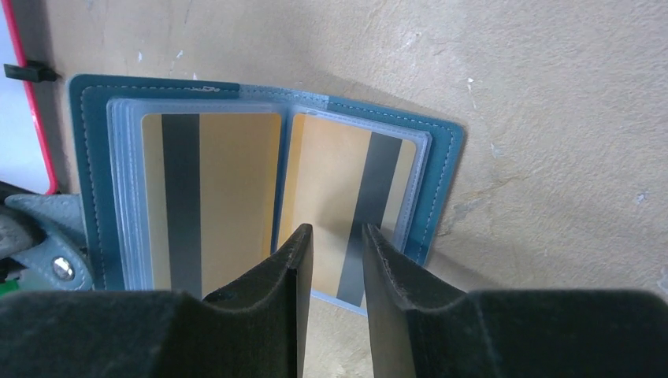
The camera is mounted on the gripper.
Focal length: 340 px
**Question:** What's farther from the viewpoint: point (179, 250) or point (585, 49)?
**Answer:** point (179, 250)

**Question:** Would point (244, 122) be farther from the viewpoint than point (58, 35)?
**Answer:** Nope

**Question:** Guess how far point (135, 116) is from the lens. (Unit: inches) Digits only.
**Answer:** 4.3

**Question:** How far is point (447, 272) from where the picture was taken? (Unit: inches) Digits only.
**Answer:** 5.9

